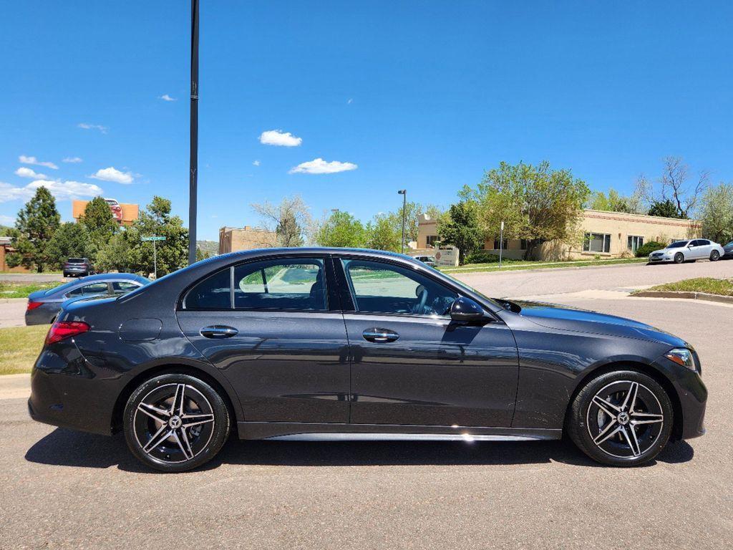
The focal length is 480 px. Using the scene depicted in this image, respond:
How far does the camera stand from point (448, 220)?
5016cm

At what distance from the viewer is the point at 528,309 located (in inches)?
153

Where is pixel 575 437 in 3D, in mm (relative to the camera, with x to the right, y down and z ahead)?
(1499, 1165, 3441)

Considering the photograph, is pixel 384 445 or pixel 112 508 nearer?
pixel 112 508

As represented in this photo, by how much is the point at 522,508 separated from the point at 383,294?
171 cm

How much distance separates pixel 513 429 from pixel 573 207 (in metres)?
39.4

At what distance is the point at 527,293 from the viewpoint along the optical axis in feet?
58.4

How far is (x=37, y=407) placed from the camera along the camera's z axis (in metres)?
3.42

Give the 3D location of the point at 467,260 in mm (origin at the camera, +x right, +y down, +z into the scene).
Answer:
(9395, -1361, 44438)

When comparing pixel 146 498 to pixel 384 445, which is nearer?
pixel 146 498

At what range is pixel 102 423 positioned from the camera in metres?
3.35

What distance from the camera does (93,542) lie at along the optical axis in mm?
2520

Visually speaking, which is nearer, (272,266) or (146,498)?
(146,498)

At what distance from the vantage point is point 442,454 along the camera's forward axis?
12.1 ft

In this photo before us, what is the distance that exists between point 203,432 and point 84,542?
3.12 feet

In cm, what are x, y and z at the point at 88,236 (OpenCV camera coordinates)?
(-3631, -500, 6256)

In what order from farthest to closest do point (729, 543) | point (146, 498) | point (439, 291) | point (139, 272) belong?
point (139, 272)
point (439, 291)
point (146, 498)
point (729, 543)

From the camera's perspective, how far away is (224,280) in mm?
3531

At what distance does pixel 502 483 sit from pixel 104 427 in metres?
2.77

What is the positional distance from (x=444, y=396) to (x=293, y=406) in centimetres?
105

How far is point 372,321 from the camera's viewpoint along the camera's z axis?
3.36m

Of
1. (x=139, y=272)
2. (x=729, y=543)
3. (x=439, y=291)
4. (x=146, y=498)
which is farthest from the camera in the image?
(x=139, y=272)

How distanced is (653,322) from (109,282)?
12479 mm
